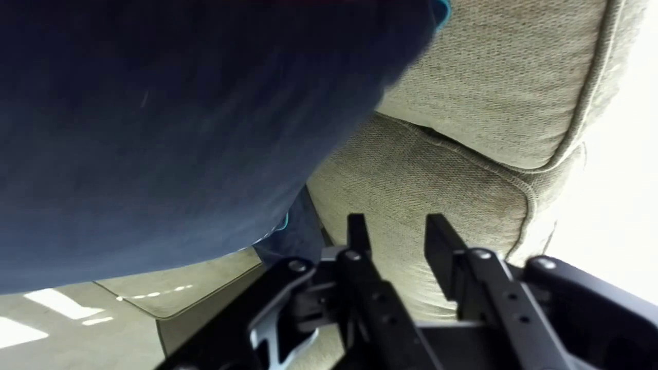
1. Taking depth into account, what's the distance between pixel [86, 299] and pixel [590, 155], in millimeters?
1781 mm.
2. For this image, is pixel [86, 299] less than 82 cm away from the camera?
No.
